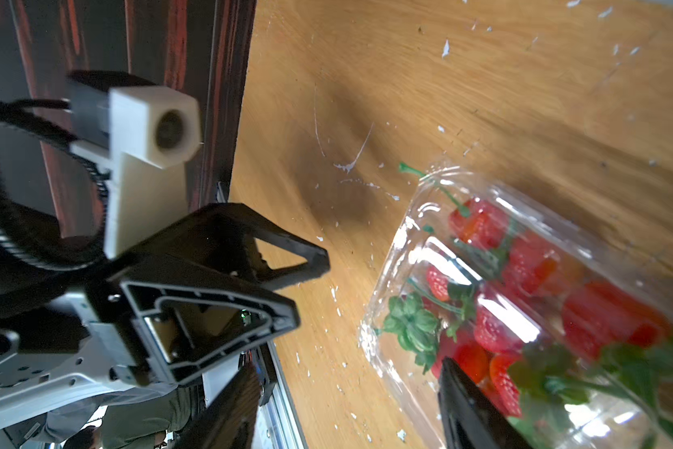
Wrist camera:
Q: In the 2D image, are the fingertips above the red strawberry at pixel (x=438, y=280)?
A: No
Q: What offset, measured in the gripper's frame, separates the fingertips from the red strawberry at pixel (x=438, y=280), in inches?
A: Right: 1.9 inches; up: 0.1 inches; forward: 1.9 inches
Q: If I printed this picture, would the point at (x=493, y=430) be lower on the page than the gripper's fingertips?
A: Yes
